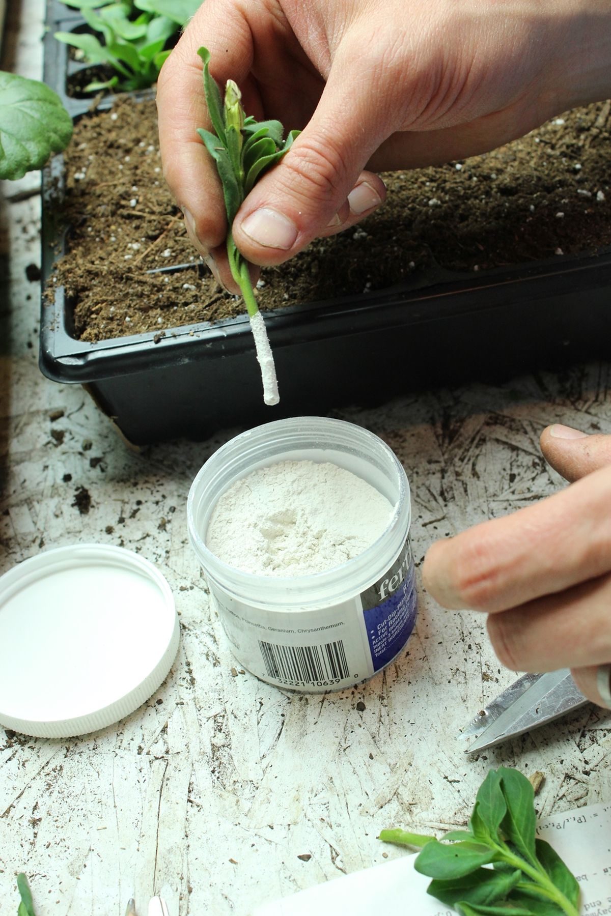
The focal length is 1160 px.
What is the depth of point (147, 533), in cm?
37.8
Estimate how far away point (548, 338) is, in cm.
38.4
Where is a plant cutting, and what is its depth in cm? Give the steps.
Pixel: (239, 179)
Edge pixels: (203, 48), (267, 402)
Size in pixels = √((267 - 203)² + (402 - 48)²) = 360 px
Real size ≈ 9.7 cm
Distance from the camera = focal length · real size / size in pixels = 1160 · 9.7 / 360 = 31.3 cm
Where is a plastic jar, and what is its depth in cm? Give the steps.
Pixel: (324, 601)
Edge pixels: (288, 420), (332, 689)
Size in pixels = √((332 - 288)² + (689 - 420)²) = 273 px
Real size ≈ 7.6 cm
Distance from the camera = focal length · real size / size in pixels = 1160 · 7.6 / 273 = 32.3 cm
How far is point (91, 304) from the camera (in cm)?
37.0
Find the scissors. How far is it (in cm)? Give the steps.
Pixel: (523, 708)
Edge pixels: (460, 739), (574, 682)
Size in pixels = √((574 - 460)² + (739 - 682)²) = 127 px
Real size ≈ 3.5 cm
Distance from the camera = focal length · real size / size in pixels = 1160 · 3.5 / 127 = 32.0 cm
